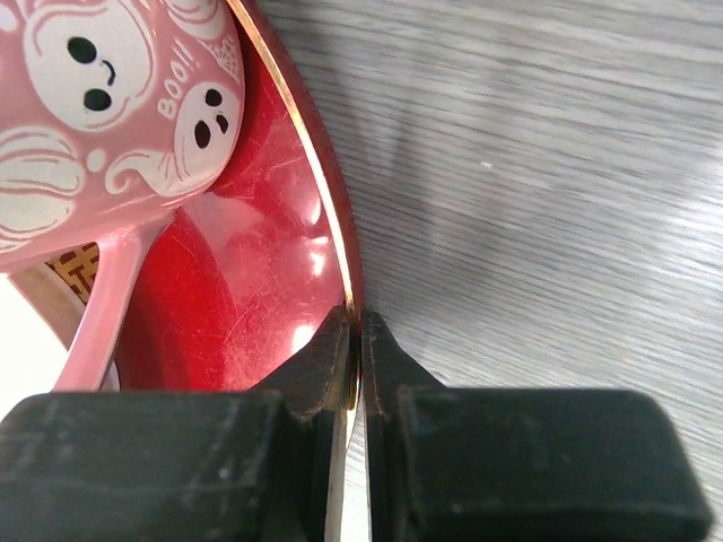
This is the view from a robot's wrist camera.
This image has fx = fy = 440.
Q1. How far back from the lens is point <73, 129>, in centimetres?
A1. About 8.2 centimetres from the camera.

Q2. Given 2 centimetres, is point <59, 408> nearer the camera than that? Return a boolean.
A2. False

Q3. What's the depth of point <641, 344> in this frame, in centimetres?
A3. Around 12.0 centimetres.

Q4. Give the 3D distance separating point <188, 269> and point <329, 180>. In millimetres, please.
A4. Estimated: 78 millimetres.

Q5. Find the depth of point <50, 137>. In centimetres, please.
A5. Roughly 7.9 centimetres from the viewpoint.

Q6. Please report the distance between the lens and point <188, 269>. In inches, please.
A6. Roughly 6.5 inches.

